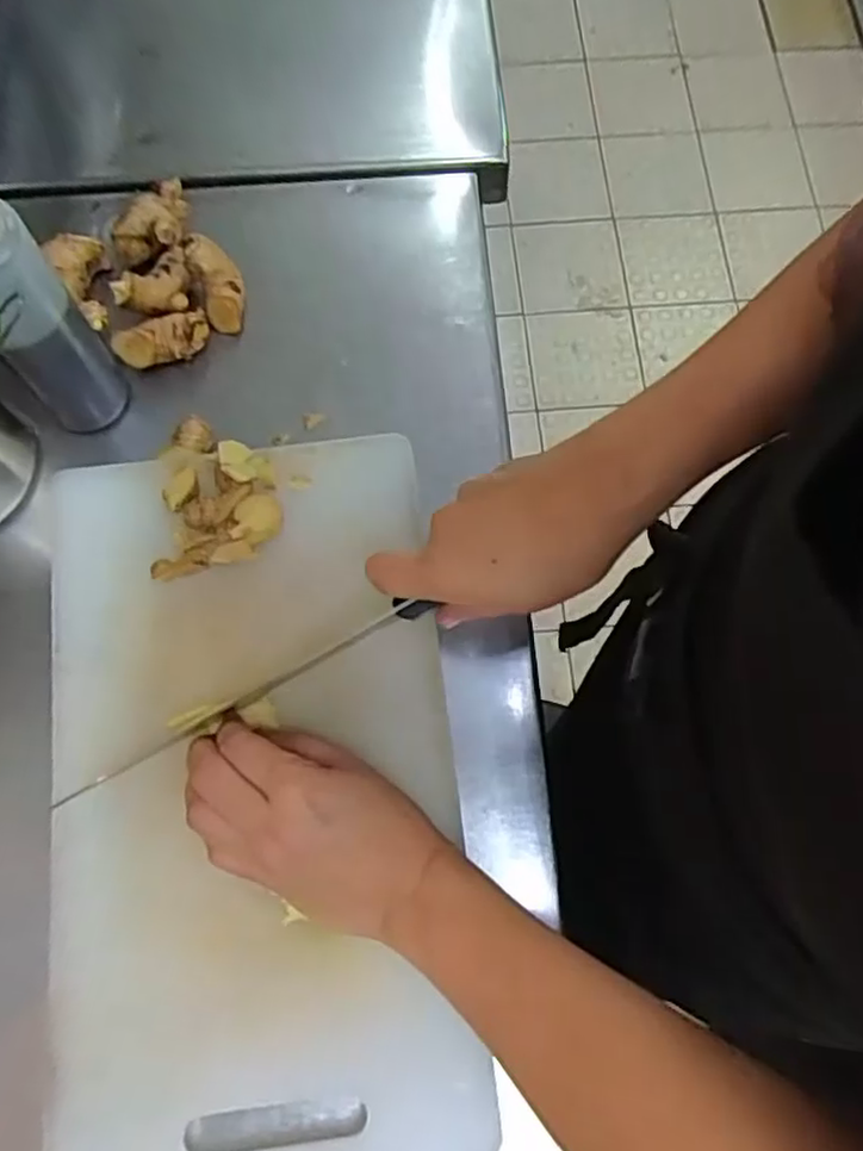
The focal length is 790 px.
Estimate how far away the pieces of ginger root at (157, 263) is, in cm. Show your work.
Edges: (117, 216), (200, 353)
Actual span ≈ 9.9 cm
Apparent span = √((200 − 117)² + (353 − 216)²) = 160 px
Depth = focal length × actual span / apparent span = 790 × 9.9 / 160 = 48.9 cm
